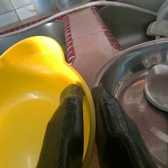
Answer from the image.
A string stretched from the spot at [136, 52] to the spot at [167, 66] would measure 0.04 m.
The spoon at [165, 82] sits 0.14 m from the camera.
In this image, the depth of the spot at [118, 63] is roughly 0.16 m.
